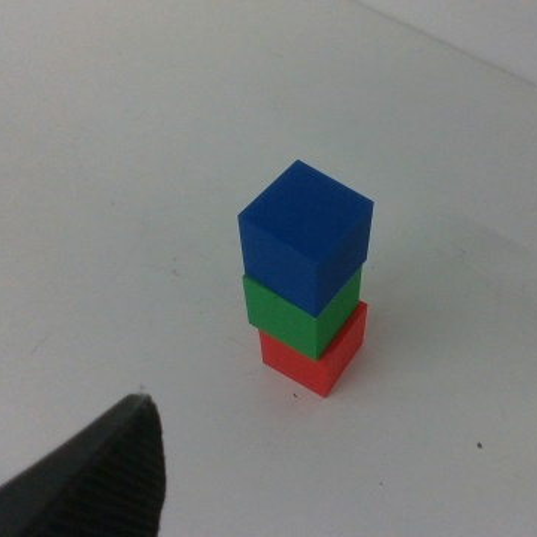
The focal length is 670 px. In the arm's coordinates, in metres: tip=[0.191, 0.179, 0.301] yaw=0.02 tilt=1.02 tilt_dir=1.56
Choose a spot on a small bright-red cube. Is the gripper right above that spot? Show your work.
Small bright-red cube: at (316, 373)
Going straight down, the gripper lands: below the image
Gap right in the image ≈ -0.004 m
Gap up in the image ≈ 0.161 m
Image right, in the arm's axes = (cos(yaw), sin(yaw)) = (cos(0.02), sin(0.02)) = (1.000, 0.020)
Image up, in the arm's axes = (-sin(yaw), cos(yaw)) = (-0.020, 1.000)
Move = gap right · image right + gap up · image up = -0.004 · (1.000, 0.020) + 0.161 · (-0.020, 1.000) = (-0.007, 0.161) m
Goal = tip + move = (0.191, 0.179) + (-0.007, 0.161) = (0.184, 0.340) m
Length of the move = √((-0.007)² + 0.161²) = 0.161 m
Lined up (within 0.02 m)? 0.161 ≥ 0.02, so no
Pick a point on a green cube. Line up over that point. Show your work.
Green cube: at (303, 330)
Going straight down, the gripper lands: below the image
Gap right in the image ≈ -0.013 m
Gap up in the image ≈ 0.158 m
Image right, in the arm's axes = (cos(yaw), sin(yaw)) = (cos(0.02), sin(0.02)) = (1.000, 0.020)
Image up, in the arm's axes = (-sin(yaw), cos(yaw)) = (-0.020, 1.000)
Move = gap right · image right + gap up · image up = -0.013 · (1.000, 0.020) + 0.158 · (-0.020, 1.000) = (-0.016, 0.158) m
Goal = tip + move = (0.191, 0.179) + (-0.016, 0.158) = (0.175, 0.337) m
Length of the move = √((-0.016)² + 0.158²) = 0.159 m
Lined up to begin with (within 0.02 m)? 0.159 ≥ 0.02, so no
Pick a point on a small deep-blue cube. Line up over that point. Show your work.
Small deep-blue cube: at (306, 218)
Going straight down, the gripper lands: below the image
Gap right in the image ≈ -0.013 m
Gap up in the image ≈ 0.179 m
Image right, in the arm's axes = (cos(yaw), sin(yaw)) = (cos(0.02), sin(0.02)) = (1.000, 0.020)
Image up, in the arm's axes = (-sin(yaw), cos(yaw)) = (-0.020, 1.000)
Move = gap right · image right + gap up · image up = -0.013 · (1.000, 0.020) + 0.179 · (-0.020, 1.000) = (-0.017, 0.179) m
Goal = tip + move = (0.191, 0.179) + (-0.017, 0.179) = (0.174, 0.358) m
Length of the move = √((-0.017)² + 0.179²) = 0.180 m
Lined up to begin with (within 0.02 m)? 0.180 ≥ 0.02, so no
